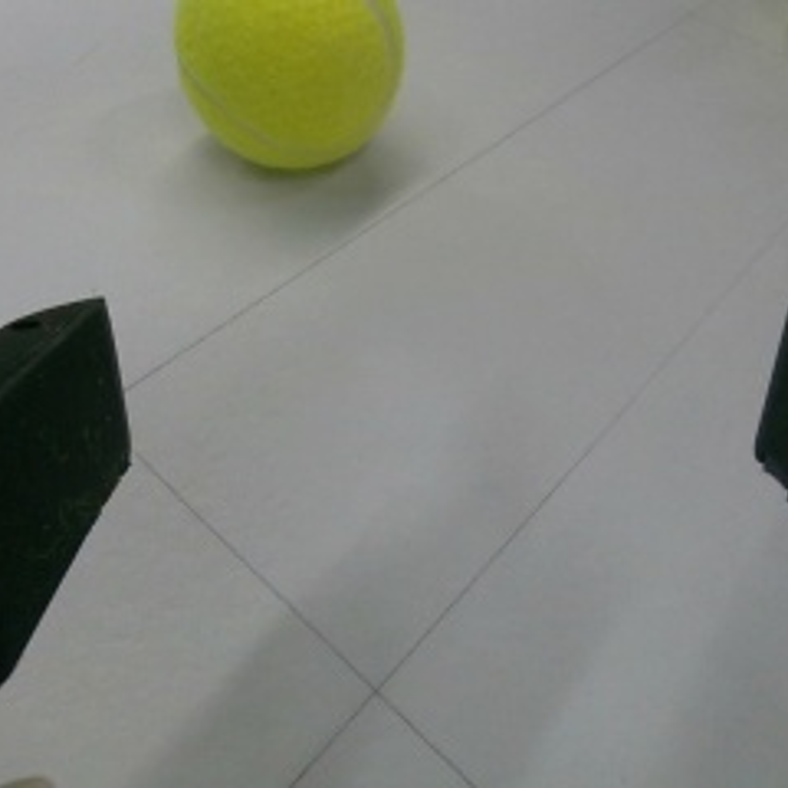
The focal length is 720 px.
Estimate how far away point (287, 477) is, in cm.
16.0
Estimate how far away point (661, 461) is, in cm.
17.2
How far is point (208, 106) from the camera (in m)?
0.199
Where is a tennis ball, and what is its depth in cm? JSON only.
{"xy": [287, 60], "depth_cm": 18.5}
